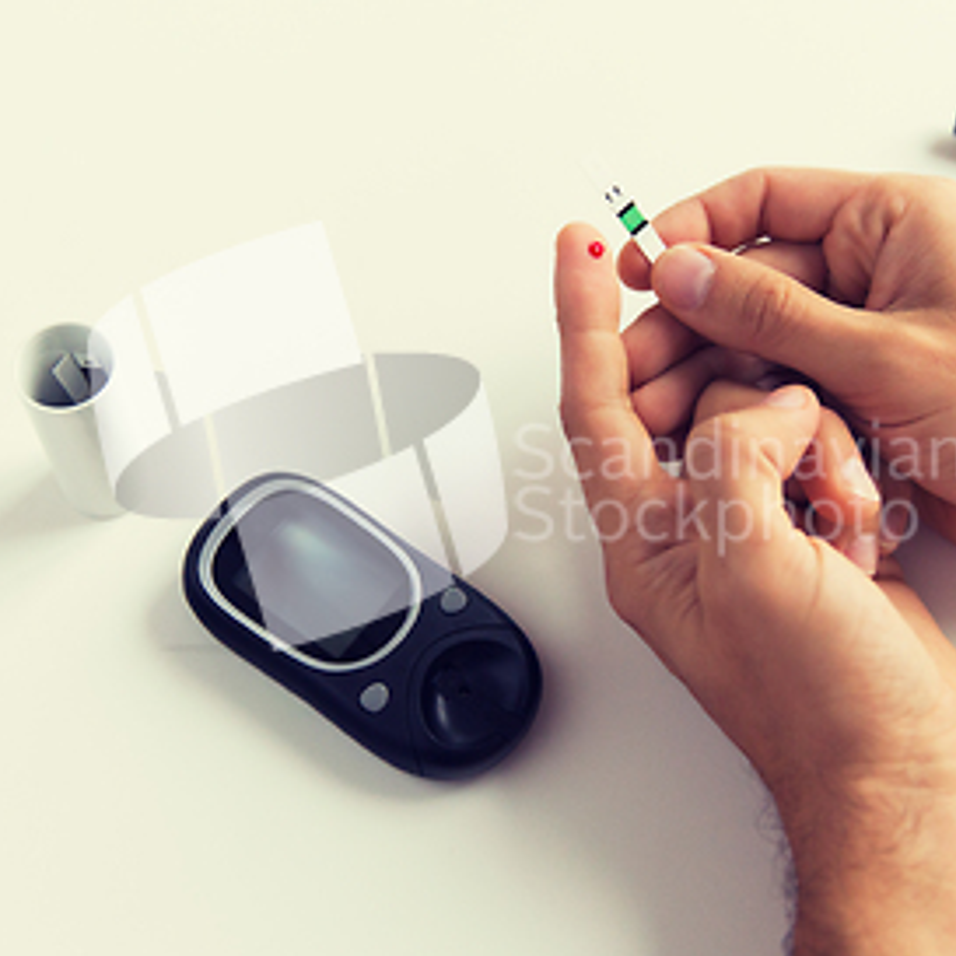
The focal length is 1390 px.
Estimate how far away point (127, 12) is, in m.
0.479
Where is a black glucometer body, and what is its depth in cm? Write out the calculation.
Position in the image: (362, 628)
Endpoints: (208, 520), (520, 737)
Apparent span = √((520 - 208)² + (737 - 520)²) = 380 px
True span ≈ 9.9 cm
Distance from the camera = focal length × true span / apparent span = 1390 × 9.9 / 380 = 36.2 cm
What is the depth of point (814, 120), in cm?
46.4
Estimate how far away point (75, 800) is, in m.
0.351
